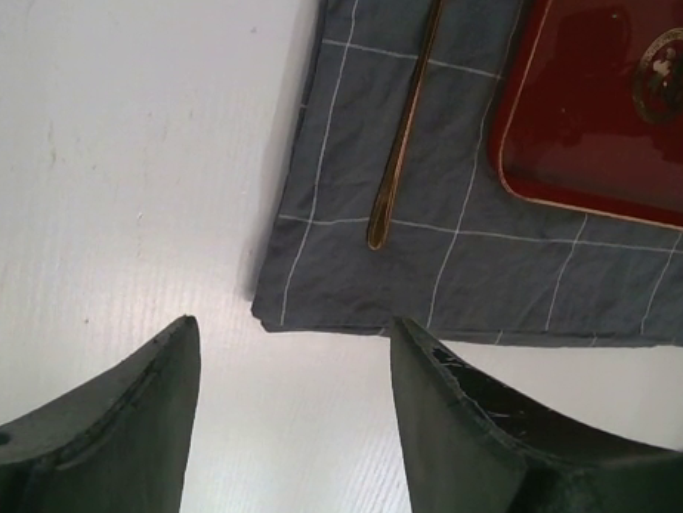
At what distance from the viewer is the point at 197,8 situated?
24.4 cm

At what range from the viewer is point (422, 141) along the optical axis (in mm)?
304

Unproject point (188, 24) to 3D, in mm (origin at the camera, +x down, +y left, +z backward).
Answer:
(-101, 66, -245)

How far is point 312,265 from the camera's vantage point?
0.996 ft

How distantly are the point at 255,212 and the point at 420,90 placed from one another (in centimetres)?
10.3

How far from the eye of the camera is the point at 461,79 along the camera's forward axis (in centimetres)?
29.9

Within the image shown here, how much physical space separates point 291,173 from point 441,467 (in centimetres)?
20.1

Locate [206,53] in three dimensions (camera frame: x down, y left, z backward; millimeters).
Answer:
(-90, 60, -252)

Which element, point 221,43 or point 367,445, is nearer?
point 221,43

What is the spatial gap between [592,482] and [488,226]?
302mm

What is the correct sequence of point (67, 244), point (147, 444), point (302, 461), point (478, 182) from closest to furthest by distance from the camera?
point (147, 444), point (67, 244), point (478, 182), point (302, 461)

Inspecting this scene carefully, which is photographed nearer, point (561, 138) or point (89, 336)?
point (89, 336)

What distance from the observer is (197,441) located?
1.098 feet

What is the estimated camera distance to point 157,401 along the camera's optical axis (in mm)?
102

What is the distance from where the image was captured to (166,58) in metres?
0.246

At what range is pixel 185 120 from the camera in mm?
260

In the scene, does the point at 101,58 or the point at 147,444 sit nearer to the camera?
the point at 147,444

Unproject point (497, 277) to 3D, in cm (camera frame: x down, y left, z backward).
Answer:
(1.3, -9.5, -36.1)

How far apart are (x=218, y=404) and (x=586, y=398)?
0.295 metres

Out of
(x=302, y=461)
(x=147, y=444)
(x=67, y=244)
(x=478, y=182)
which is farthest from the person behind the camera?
(x=302, y=461)

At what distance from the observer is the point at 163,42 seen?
9.59 inches

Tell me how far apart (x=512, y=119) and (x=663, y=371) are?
11.42 inches

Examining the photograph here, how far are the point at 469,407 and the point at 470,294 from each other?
0.275 m
